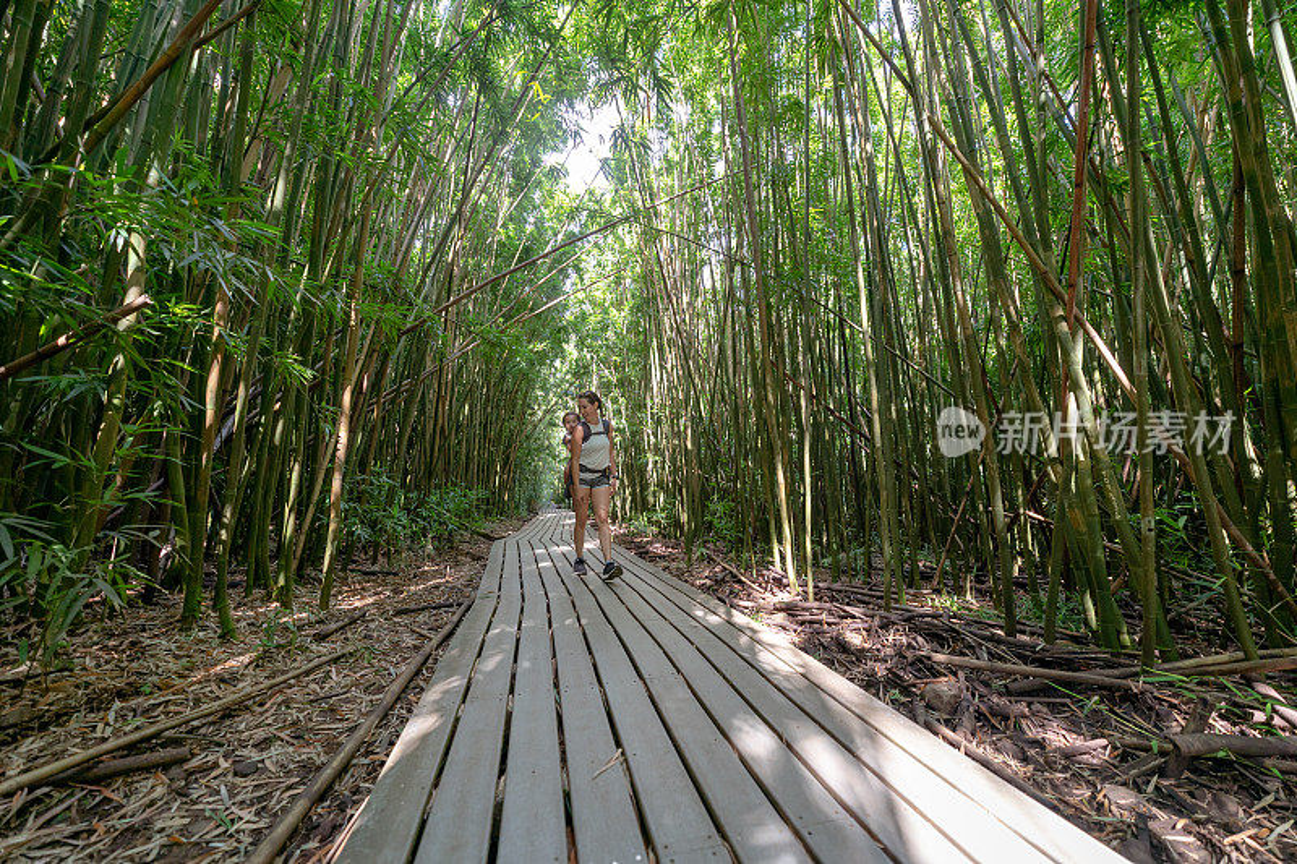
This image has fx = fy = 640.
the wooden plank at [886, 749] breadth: 20 cm
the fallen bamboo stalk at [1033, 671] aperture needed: 4 cm
